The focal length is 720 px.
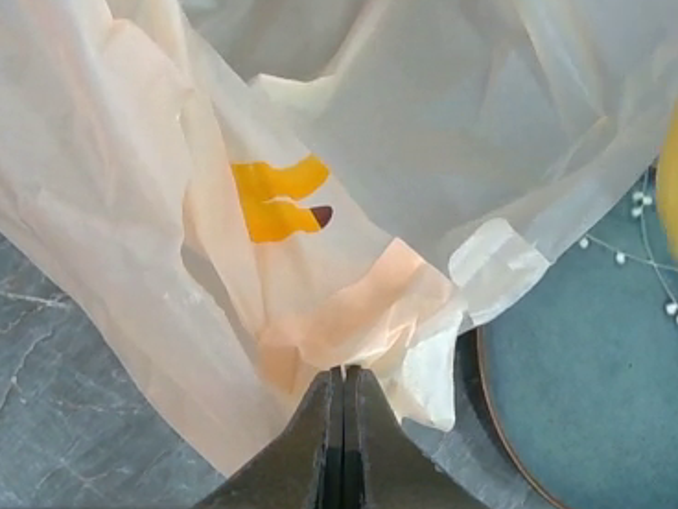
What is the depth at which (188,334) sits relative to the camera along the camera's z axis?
0.541 ft

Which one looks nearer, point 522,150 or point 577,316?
point 522,150

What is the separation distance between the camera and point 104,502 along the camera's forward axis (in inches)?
12.50

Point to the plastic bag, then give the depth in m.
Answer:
(30, 128), 0.171 m

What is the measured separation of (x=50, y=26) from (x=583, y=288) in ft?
1.117

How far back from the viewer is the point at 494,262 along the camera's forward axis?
261mm

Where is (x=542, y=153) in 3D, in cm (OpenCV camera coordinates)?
(9.4, -4.6, 33.5)

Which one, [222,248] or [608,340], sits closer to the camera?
[222,248]

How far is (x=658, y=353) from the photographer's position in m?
0.435

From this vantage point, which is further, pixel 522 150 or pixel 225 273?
pixel 522 150

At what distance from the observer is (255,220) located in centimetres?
17.4

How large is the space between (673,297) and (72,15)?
0.397m

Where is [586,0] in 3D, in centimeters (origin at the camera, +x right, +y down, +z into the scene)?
(10.8, -11.0, 31.6)

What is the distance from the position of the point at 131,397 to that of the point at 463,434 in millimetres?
176

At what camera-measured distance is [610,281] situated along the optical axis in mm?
430

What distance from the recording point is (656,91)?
290mm

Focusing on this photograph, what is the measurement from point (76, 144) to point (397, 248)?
7.7cm

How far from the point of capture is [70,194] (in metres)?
0.169
